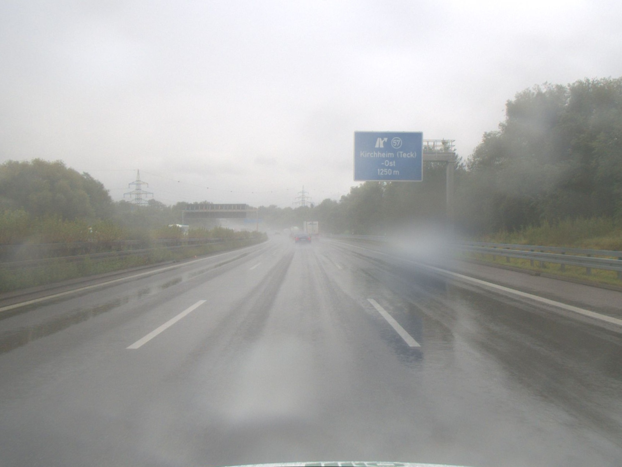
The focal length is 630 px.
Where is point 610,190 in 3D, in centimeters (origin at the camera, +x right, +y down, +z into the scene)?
(2290, -315, 4765)

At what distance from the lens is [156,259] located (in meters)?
30.3

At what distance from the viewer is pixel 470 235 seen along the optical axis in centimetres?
4914

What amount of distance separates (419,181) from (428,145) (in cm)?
280

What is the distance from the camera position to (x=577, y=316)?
11.5m

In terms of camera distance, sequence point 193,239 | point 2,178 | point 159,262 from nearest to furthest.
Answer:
1. point 2,178
2. point 159,262
3. point 193,239

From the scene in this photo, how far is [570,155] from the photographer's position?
56162 millimetres

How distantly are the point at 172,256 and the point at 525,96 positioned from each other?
38.5 metres

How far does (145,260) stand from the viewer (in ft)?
93.6

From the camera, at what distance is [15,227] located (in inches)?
658

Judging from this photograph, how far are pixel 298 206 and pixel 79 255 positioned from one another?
29.7m

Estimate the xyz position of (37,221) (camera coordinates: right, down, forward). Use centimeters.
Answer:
(-853, -36, 1977)

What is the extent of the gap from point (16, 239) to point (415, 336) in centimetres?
3736

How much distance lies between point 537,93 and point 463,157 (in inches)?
642

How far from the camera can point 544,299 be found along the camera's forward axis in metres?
14.2

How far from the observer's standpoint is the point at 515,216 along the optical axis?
60707 millimetres

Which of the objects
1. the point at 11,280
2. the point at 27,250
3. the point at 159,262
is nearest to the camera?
the point at 11,280

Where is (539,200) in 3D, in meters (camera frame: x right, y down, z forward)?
(19.02, -2.61, 51.82)

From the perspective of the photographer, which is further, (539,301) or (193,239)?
(193,239)

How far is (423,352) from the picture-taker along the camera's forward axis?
163 feet

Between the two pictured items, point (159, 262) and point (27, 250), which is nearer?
point (27, 250)

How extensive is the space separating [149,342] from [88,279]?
40.7ft
